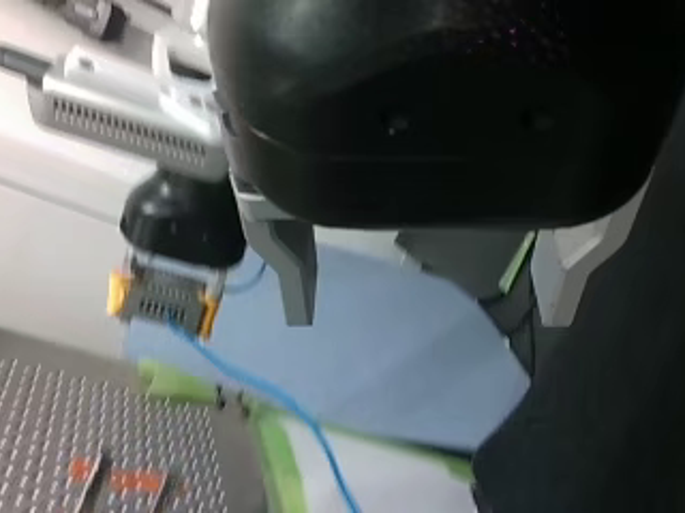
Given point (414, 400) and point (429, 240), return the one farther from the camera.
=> point (429, 240)
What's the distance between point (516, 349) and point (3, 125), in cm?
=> 102.5 cm
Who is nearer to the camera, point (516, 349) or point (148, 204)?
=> point (148, 204)
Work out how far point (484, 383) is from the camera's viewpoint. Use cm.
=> 102.2 cm
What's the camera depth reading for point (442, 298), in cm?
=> 123.4 cm
